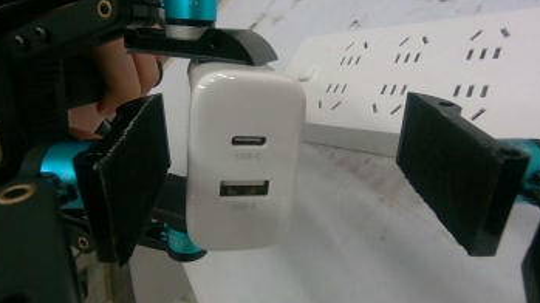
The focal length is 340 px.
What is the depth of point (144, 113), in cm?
10.1
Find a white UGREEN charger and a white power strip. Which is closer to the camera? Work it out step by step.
White UGREEN charger: pixel (246, 121), depth ≈ 7.1 cm
White power strip: pixel (498, 62), depth ≈ 17.2 cm
Depths: 7.1 < 17.2
Closer: white UGREEN charger
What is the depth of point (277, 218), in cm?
7.9
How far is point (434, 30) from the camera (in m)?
0.211
